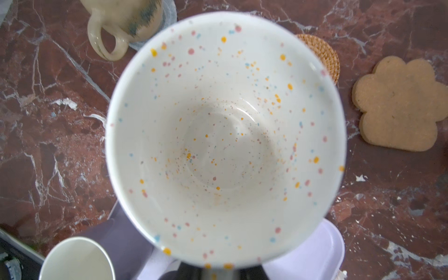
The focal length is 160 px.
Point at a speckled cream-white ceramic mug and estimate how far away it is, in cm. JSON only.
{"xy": [226, 138], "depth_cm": 13.0}
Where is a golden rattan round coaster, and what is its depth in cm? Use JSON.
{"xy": [316, 44], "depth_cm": 23.9}
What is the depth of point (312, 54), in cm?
6.1
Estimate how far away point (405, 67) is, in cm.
22.1
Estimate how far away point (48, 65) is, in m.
0.298
